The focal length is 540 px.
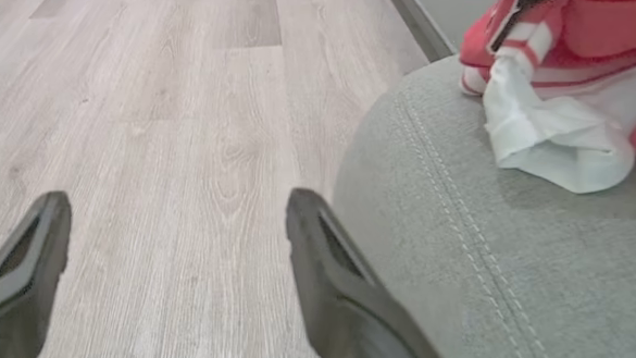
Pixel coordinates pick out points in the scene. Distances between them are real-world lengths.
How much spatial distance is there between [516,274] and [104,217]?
652 millimetres

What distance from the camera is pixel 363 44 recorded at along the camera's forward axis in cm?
127.0

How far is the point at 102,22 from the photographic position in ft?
4.592

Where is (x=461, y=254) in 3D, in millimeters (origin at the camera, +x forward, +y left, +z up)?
(316, -71, -38)

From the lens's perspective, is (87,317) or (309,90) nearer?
(87,317)

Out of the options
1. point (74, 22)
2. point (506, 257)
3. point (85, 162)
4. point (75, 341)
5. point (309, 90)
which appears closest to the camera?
point (506, 257)

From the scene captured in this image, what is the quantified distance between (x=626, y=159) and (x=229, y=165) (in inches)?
26.35

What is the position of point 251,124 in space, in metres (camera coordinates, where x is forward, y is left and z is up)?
(1.008, 0.120, 0.098)

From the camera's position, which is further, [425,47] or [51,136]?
[425,47]

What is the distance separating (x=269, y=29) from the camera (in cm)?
134.2

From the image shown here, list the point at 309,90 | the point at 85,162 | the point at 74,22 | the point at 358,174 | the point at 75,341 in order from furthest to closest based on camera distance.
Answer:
the point at 74,22 → the point at 309,90 → the point at 85,162 → the point at 75,341 → the point at 358,174

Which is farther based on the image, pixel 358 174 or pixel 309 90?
pixel 309 90

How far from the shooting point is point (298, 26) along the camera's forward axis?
4.424 feet

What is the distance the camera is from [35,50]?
4.148 feet

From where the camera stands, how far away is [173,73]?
1.164 meters

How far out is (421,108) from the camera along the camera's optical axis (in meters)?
0.419

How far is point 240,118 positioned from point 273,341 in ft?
1.588

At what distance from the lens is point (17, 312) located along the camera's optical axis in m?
0.085

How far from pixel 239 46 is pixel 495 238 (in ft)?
3.456

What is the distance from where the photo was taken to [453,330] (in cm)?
29.5

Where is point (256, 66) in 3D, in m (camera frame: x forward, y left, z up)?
(1.187, 0.131, 0.244)

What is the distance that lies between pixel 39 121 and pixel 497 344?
0.975m

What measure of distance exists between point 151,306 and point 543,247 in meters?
0.511
